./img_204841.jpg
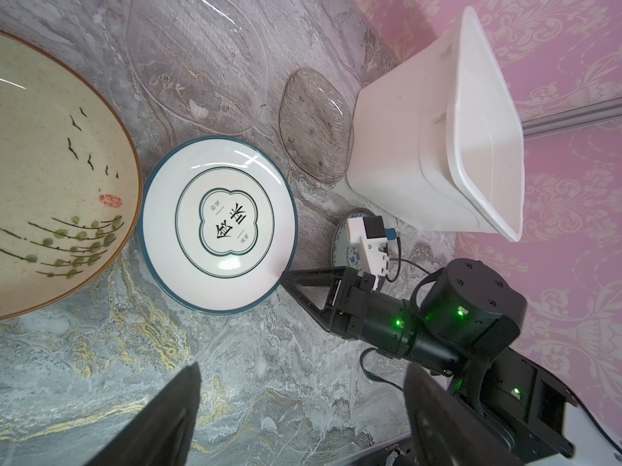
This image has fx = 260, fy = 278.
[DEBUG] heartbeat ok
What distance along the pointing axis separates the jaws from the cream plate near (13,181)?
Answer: That'd be 12.8 centimetres.
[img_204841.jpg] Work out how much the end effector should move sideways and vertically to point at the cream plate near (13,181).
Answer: 21.1 centimetres to the left and 3.0 centimetres up, roughly.
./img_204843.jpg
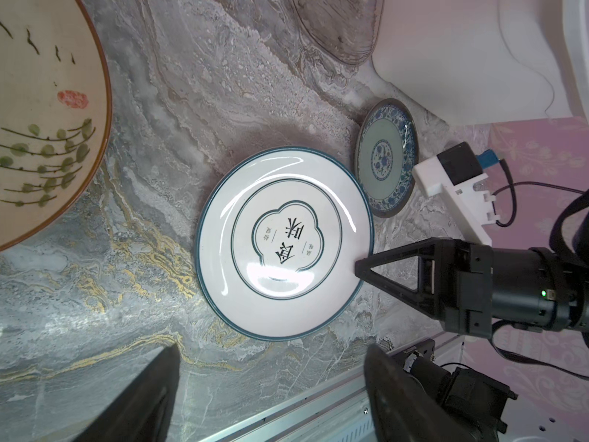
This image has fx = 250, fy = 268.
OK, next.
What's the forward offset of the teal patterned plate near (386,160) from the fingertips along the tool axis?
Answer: About 29.9 centimetres along the axis.
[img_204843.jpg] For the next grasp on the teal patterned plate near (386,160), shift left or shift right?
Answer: From what I can see, right.
